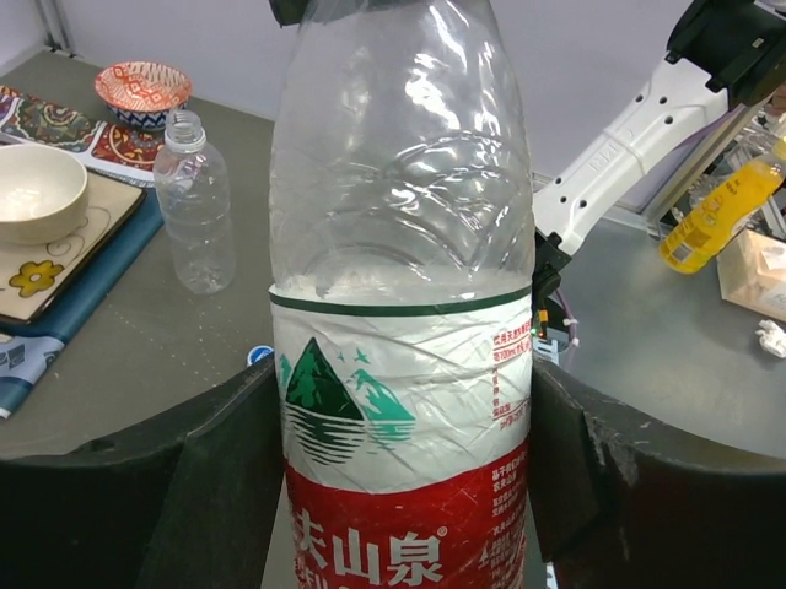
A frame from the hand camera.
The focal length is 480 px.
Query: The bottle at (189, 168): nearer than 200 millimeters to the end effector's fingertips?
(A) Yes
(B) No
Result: (B)
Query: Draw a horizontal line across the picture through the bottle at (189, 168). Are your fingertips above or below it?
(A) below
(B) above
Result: (A)
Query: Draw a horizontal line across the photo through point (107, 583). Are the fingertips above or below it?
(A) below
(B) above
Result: (B)
